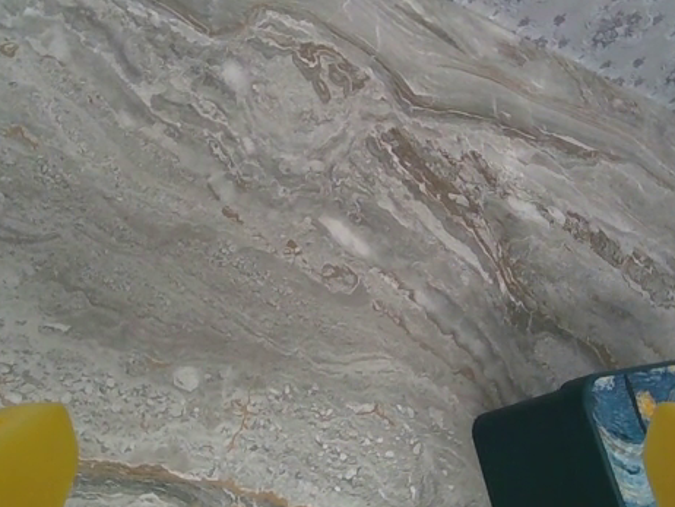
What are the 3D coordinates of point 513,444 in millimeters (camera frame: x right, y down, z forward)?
(83, 89, 271)

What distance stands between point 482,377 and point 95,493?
0.648 ft

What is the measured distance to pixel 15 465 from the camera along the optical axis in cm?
8.2

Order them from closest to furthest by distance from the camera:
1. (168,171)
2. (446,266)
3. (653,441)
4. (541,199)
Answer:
(653,441) < (168,171) < (446,266) < (541,199)

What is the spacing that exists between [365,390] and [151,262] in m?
0.116

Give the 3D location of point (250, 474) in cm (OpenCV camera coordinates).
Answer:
(-3.5, 8.9, 23.6)

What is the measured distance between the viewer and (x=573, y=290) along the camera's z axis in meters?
0.387

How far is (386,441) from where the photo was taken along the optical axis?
271mm

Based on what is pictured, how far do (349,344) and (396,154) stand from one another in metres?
0.134

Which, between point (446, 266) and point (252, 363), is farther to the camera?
point (446, 266)

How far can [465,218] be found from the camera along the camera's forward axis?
36.3 centimetres

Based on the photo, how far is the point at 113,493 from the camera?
0.211 meters

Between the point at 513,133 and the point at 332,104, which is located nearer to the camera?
the point at 332,104

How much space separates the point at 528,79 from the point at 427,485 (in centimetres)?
35.2

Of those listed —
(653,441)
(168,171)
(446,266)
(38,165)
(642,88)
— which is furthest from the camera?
(642,88)

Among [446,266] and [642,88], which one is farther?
[642,88]

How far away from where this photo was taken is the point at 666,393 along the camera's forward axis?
0.866 ft

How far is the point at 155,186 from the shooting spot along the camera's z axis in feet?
0.883

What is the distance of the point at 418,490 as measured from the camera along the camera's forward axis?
26.8 cm

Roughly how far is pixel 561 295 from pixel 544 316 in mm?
27

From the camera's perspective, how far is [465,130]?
404mm

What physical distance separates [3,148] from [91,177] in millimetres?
36

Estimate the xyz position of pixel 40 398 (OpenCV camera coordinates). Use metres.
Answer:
(-0.108, 0.052, 0.212)
